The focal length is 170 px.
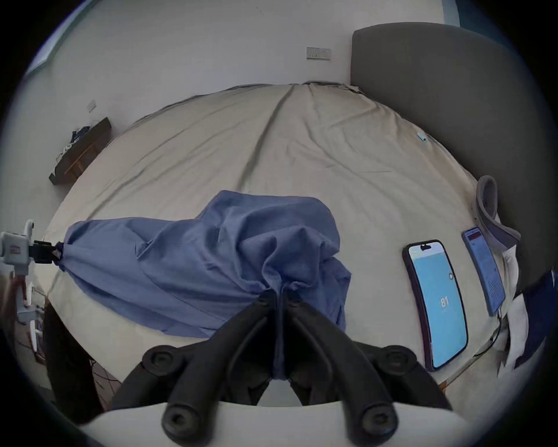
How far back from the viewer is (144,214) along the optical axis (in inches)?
8.92

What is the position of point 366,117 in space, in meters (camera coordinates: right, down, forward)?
(0.301, -0.367, 0.441)

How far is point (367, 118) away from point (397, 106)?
1.099 feet

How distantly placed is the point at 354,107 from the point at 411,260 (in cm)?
62.7

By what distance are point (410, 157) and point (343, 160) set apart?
0.632 feet

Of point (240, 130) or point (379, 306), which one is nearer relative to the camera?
point (379, 306)

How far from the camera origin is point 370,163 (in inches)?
10.70

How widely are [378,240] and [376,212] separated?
0.046 m

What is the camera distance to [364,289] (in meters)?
0.149

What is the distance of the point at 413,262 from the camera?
0.152m

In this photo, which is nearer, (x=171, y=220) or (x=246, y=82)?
(x=171, y=220)

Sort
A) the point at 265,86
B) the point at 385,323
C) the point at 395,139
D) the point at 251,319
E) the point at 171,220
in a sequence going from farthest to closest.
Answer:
the point at 265,86, the point at 395,139, the point at 171,220, the point at 385,323, the point at 251,319

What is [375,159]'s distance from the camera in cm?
27.9

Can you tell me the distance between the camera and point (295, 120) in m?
0.399

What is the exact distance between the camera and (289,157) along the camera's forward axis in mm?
286

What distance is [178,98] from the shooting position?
93.0 centimetres

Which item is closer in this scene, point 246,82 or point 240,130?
point 240,130

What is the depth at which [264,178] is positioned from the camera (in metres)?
0.253

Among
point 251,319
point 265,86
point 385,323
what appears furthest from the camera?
point 265,86

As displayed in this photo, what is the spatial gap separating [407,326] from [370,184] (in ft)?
0.686

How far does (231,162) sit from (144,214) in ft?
0.608

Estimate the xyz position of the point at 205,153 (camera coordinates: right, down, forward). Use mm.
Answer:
(-161, -154, 320)

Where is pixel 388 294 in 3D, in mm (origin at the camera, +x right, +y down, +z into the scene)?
(118, 76, 143)
